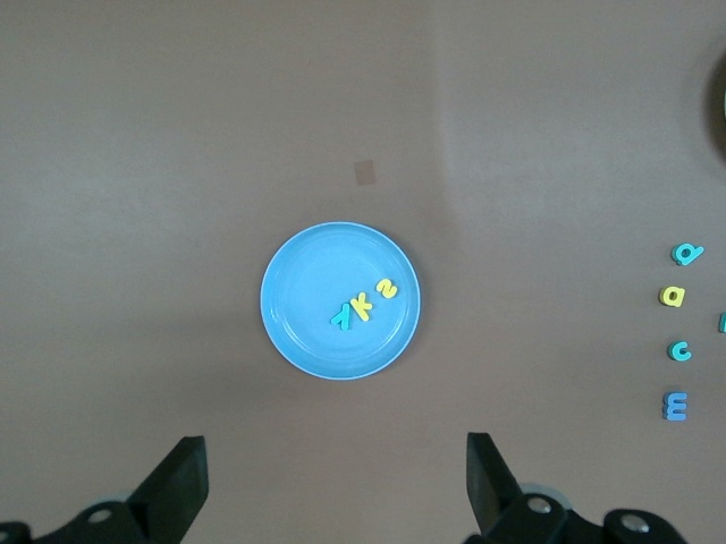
Prompt: Measuring x from the photo's centre, increasing to the left, is the yellow d-like letter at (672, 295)'s horizontal error positive or negative?
Response: Negative.

Prompt: After spinning the image a half circle, would the yellow d-like letter lie left or right of centre?
Response: Left.

